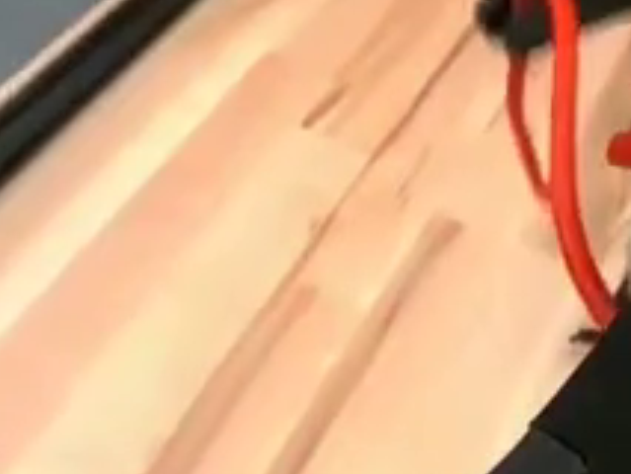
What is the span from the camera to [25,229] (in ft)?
1.614

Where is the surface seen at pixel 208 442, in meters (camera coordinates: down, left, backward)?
(0.085, 0.041, -0.429)

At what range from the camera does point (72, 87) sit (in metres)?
0.527

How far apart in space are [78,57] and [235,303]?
0.533 feet

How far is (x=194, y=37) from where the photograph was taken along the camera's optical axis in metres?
0.565

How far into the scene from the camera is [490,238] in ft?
1.588

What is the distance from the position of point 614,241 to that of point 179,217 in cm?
21.7

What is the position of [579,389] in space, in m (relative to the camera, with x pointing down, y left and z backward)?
(0.013, -0.022, -0.079)

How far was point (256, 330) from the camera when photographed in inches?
18.04

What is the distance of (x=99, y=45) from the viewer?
21.26 inches

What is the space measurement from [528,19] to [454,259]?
268mm

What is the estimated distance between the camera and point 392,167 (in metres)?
0.510

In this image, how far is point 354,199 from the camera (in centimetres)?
49.9

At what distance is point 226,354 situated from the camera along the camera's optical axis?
0.452 metres

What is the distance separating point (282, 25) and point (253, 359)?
0.215 meters

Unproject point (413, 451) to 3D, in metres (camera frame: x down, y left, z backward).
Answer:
(0.093, -0.043, -0.422)

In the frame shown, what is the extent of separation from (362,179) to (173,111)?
10.7 cm
